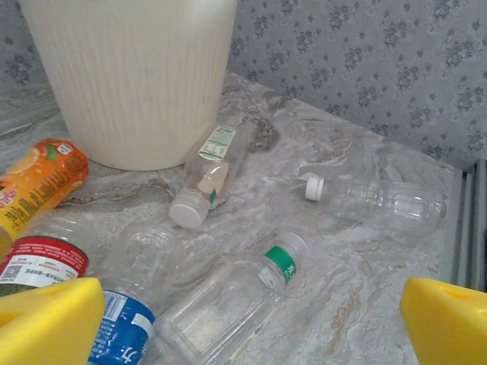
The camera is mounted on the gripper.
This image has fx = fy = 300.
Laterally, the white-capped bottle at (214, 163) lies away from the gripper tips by 4.4 cm left.
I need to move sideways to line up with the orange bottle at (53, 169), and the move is 21.1 cm left.
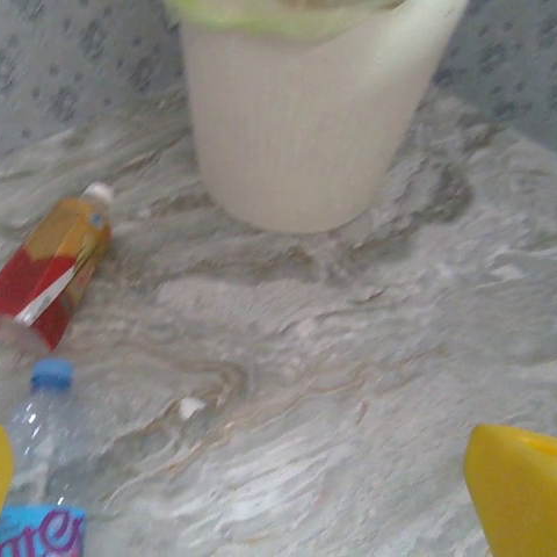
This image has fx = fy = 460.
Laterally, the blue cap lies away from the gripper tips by 14.3 cm left.
